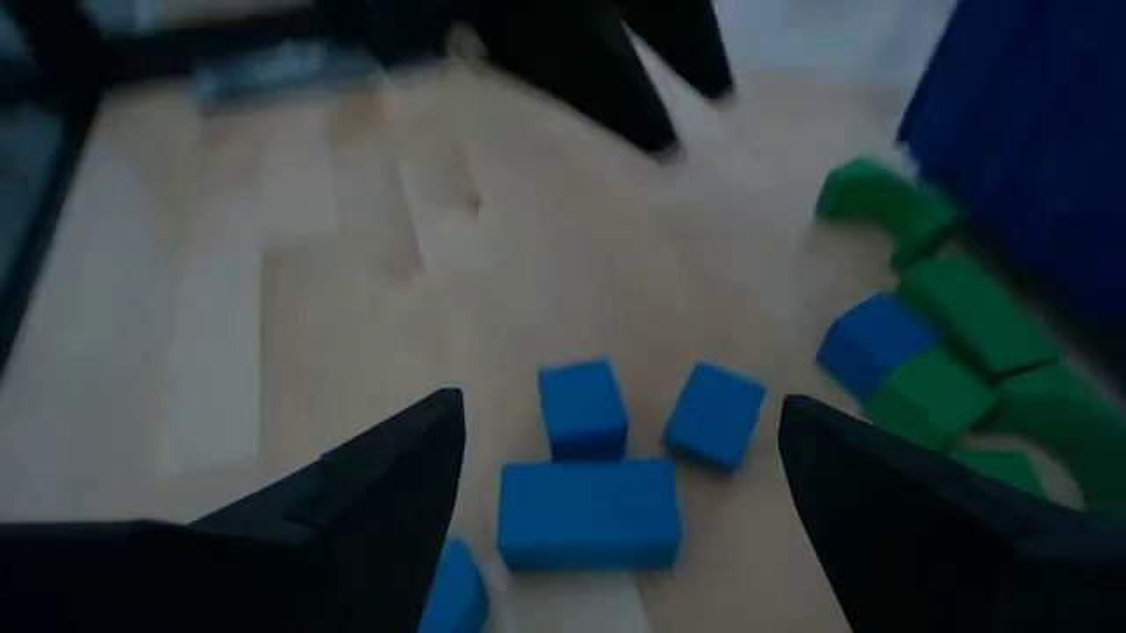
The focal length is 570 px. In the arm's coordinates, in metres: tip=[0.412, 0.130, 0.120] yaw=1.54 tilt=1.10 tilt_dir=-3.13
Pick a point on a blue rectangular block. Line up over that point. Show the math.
Blue rectangular block: at (588, 512)
Where the gripper would land: (622, 601)
Gap right in the picture ≈ -0.011 m
Gap up in the picture ≈ 0.020 m
Picture right, in the arm's axes = (cos(yaw), sin(yaw)) = (cos(1.54), sin(1.54)) = (0.031, 1.000)
Picture up, in the arm's axes = (-sin(yaw), cos(yaw)) = (-1.000, 0.031)
Move = gap right × picture right + gap up × picture up = -0.011 × (0.031, 1.000) + 0.020 × (-1.000, 0.031) = (-0.020, -0.010) m
Goal = tip + move = (0.412, 0.130) + (-0.020, -0.010) = (0.392, 0.120) m
Length of the move = √((-0.020)² + (-0.010)²) = 0.022 m
Lined up already (within 0.02 m)? 0.022 ≥ 0.02, so no
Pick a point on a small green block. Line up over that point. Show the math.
Small green block: at (1010, 466)
Where the gripper would land: (622, 601)
Gap right in the picture ≈ 0.146 m
Gap up in the picture ≈ 0.042 m
Picture right, in the arm's axes = (cos(yaw), sin(yaw)) = (cos(1.54), sin(1.54)) = (0.031, 1.000)
Picture up, in the arm's axes = (-sin(yaw), cos(yaw)) = (-1.000, 0.031)
Move = gap right × picture right + gap up × picture up = 0.146 × (0.031, 1.000) + 0.042 × (-1.000, 0.031) = (-0.037, 0.147) m
Goal = tip + move = (0.412, 0.130) + (-0.037, 0.147) = (0.375, 0.277) m
Length of the move = √((-0.037)² + 0.147²) = 0.152 m
Lined up already (within 0.02 m)? 0.152 ≥ 0.02, so no
